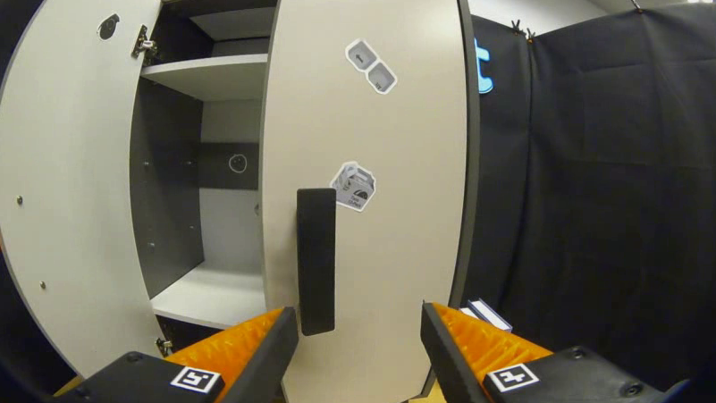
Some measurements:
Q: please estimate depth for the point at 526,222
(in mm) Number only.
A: 1131
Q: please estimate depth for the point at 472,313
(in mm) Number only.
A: 644
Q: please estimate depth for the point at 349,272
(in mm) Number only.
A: 326
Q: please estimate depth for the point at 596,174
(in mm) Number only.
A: 782
